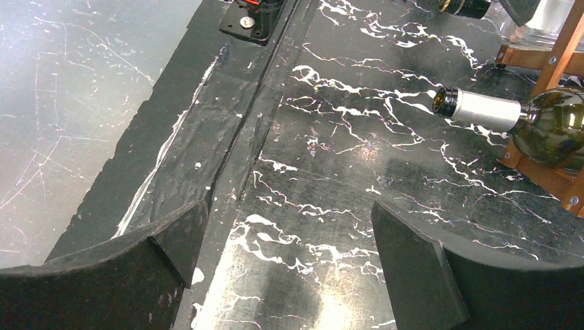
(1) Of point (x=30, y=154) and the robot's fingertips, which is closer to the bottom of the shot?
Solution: the robot's fingertips
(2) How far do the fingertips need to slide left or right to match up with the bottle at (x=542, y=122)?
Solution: 22.6 cm to the right
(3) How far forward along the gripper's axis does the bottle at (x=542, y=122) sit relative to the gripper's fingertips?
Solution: roughly 11.6 cm
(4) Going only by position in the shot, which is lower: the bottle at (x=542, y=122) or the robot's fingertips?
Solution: the robot's fingertips
